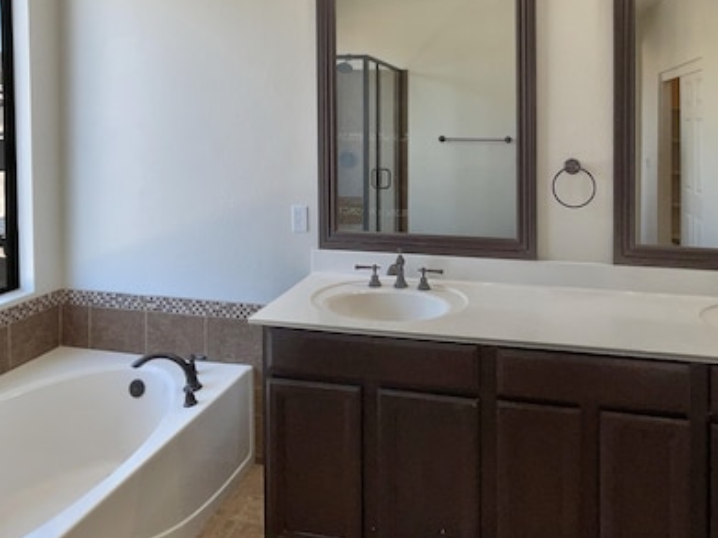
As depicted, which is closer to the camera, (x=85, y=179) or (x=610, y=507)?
(x=610, y=507)

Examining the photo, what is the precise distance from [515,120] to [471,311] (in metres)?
0.77

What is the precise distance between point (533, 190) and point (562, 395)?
85 cm

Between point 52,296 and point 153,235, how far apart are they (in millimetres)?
575

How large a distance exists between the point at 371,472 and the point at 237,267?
1145mm

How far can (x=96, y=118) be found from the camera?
2.92 meters

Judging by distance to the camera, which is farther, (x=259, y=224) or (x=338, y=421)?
(x=259, y=224)

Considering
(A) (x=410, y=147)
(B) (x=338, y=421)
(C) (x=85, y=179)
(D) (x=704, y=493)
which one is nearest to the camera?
(D) (x=704, y=493)

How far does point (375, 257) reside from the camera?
2583mm

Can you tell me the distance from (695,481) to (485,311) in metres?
0.80

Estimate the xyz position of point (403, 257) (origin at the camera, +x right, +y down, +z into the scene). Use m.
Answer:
(0.18, -0.05, 2.50)

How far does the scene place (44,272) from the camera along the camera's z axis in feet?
9.88

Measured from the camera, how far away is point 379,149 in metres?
2.52

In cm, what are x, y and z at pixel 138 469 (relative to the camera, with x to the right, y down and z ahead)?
(-68, 62, 210)

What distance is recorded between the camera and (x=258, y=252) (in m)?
2.77

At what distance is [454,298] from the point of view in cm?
230

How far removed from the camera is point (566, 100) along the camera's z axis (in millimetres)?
2262

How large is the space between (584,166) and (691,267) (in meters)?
0.54

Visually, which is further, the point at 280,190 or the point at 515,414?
the point at 280,190

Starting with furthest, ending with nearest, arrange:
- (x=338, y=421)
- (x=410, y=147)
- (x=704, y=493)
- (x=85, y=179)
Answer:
(x=85, y=179) > (x=410, y=147) > (x=338, y=421) > (x=704, y=493)

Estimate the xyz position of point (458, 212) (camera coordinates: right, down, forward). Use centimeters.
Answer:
(40, -23, 245)

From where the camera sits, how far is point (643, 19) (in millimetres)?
2118

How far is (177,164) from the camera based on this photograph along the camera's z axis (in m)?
2.83
